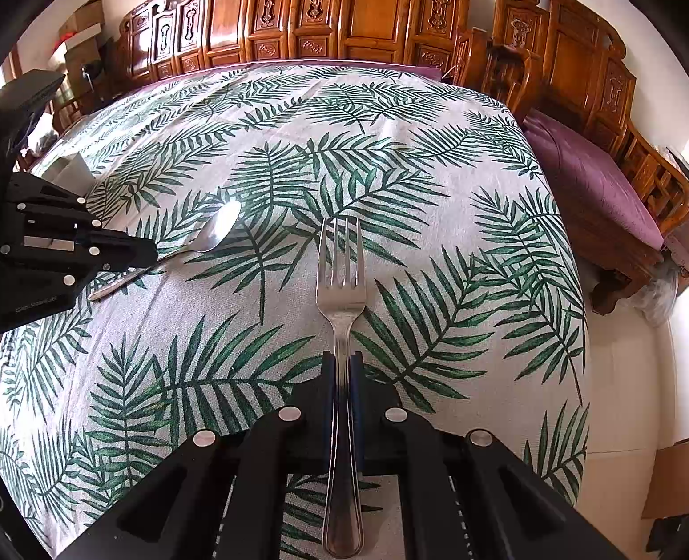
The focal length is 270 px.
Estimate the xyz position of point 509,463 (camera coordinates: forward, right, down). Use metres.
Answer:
(0.049, 0.043, 0.047)

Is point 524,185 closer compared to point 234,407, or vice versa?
point 234,407

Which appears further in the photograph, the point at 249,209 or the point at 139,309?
the point at 249,209

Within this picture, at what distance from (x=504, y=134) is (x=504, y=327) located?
29.1cm

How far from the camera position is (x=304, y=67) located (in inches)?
15.77

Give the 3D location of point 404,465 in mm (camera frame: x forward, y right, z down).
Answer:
(62, 17, 51)

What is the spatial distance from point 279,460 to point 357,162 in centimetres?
21.6

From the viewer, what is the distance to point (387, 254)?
0.164m

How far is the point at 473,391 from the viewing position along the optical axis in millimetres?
120

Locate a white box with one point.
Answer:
[70,169]

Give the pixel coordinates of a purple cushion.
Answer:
(588, 171)

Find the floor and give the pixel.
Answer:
(633,372)

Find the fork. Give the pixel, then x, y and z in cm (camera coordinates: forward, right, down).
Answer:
(342, 296), at (14.6, -0.1, 0.9)

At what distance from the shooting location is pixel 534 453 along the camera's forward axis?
0.099 m

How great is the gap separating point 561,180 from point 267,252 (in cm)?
65.8

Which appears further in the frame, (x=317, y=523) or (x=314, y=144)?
(x=314, y=144)

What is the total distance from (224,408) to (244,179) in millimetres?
173

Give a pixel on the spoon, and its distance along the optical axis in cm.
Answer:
[221,227], 17.6 cm

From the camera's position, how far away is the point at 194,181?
8.13 inches

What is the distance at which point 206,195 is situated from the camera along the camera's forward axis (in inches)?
7.69

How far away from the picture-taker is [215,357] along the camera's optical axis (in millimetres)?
128

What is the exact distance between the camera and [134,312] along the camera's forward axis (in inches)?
5.47
